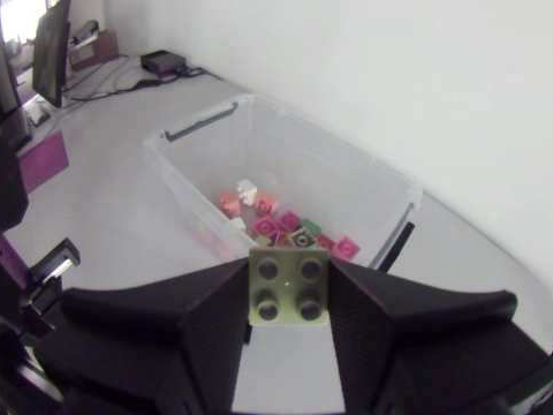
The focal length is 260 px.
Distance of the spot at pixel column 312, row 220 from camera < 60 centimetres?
Yes.

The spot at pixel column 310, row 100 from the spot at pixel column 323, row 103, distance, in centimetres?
Around 4 centimetres.

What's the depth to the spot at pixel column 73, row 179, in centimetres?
Around 47 centimetres.

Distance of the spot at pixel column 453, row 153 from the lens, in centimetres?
Around 43 centimetres.

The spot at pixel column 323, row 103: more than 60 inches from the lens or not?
No.

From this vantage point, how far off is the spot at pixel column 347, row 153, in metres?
Around 0.30 metres.

